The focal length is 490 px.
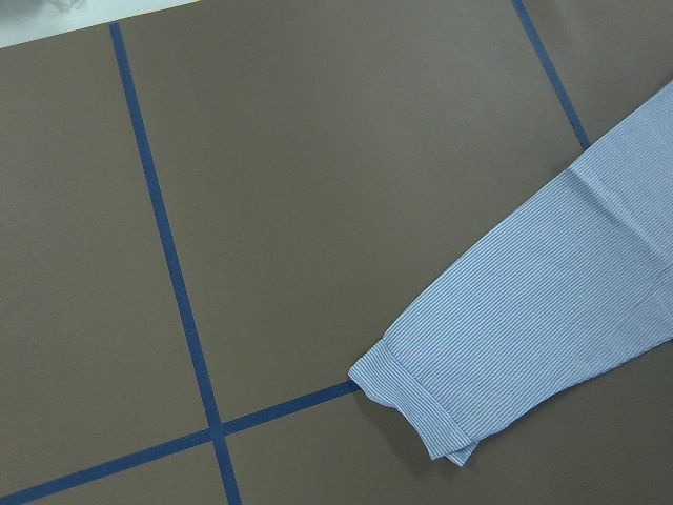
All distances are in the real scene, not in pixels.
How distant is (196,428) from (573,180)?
398 millimetres

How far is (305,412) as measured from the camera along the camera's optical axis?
39.7 cm

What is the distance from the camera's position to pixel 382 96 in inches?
18.47

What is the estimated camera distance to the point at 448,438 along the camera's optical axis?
0.387 metres

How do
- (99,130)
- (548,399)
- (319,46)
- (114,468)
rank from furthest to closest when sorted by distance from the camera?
(319,46) → (99,130) → (548,399) → (114,468)

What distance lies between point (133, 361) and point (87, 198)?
0.150 meters

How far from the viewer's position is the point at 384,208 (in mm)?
442

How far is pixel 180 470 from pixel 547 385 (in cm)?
30.4

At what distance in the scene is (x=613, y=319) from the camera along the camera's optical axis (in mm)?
427

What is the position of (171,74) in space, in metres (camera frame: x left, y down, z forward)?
(0.156, -0.172, 0.463)

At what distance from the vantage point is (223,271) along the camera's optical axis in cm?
42.1

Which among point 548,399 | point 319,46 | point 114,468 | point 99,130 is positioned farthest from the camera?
point 319,46

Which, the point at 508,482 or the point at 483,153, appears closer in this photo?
the point at 508,482

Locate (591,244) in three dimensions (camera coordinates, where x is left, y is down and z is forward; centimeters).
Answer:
(-23.0, -1.0, 44.2)

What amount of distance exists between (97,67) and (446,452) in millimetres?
462

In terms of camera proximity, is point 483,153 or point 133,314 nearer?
point 133,314

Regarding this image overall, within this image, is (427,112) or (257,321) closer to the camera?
(257,321)

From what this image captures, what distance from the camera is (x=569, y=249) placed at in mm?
440

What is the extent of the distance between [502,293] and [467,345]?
5.8 cm

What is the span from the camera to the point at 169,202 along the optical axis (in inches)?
17.05

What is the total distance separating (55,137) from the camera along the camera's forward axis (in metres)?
0.442

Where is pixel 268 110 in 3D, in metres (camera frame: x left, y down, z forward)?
(0.064, -0.135, 0.459)

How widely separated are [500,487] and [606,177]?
29.5 cm
